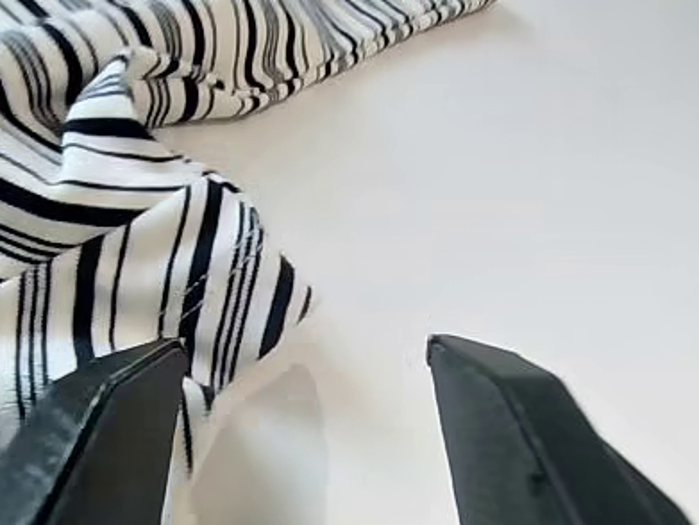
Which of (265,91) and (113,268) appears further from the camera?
(265,91)

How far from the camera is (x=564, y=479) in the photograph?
0.058 m

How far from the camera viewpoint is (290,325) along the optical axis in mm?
136

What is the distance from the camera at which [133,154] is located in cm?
13.2

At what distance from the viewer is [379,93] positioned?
0.691 feet

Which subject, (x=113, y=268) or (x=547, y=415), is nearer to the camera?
(x=547, y=415)

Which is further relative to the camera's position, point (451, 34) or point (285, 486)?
point (451, 34)

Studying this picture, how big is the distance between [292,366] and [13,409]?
6.3 cm

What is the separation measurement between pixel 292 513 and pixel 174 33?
0.138m

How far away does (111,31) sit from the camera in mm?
151

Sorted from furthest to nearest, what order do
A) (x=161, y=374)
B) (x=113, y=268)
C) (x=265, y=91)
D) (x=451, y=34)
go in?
1. (x=451, y=34)
2. (x=265, y=91)
3. (x=113, y=268)
4. (x=161, y=374)

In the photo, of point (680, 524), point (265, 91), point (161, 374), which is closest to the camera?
point (680, 524)

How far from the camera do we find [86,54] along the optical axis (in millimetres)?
145

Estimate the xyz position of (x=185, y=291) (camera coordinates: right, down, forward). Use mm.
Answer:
(-38, 7, 123)

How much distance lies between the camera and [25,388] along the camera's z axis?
0.100m

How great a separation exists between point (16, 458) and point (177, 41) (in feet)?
0.451

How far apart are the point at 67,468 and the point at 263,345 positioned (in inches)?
3.17

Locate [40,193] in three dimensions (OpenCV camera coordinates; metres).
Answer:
(-0.070, -0.016, 0.120)

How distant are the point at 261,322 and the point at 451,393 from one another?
56mm

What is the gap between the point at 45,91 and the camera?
13.7 centimetres

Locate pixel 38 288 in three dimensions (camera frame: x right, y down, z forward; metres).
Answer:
(-0.066, 0.005, 0.112)

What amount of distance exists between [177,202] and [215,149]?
3.8 centimetres

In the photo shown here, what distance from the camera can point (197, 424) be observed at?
0.391ft
